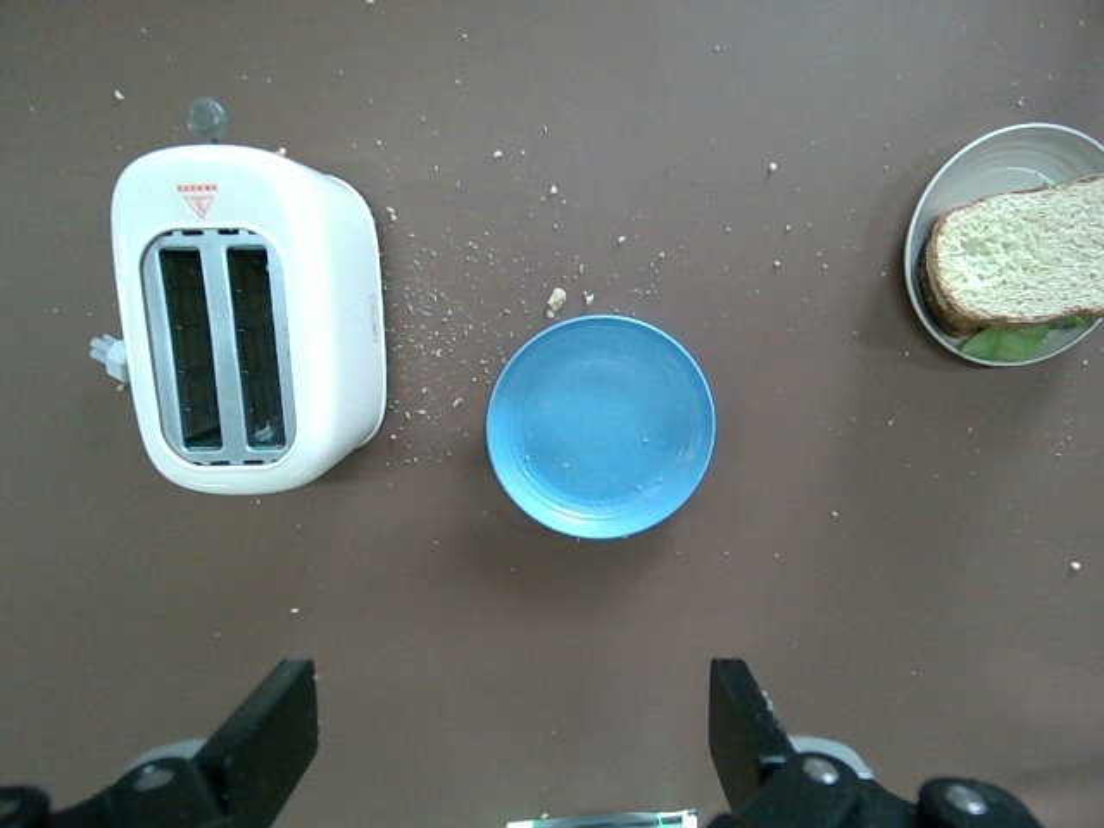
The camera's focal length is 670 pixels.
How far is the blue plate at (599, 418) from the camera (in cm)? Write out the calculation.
Real size: about 19.7 cm
Edges: (487, 426), (715, 426)
Apparent size = 715 - 487 = 228 px
Depth = focal length * real size / apparent size = 670 * 19.7 / 228 = 57.9 cm
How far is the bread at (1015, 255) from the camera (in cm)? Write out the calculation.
Real size: about 11.0 cm
Edges: (1007, 193), (1024, 324)
Apparent size = sqrt((1024 - 1007)^2 + (324 - 193)^2) = 132 px
Depth = focal length * real size / apparent size = 670 * 11.0 / 132 = 55.8 cm
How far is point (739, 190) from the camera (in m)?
0.563
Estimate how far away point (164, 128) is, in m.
0.540
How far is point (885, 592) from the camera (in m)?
0.642
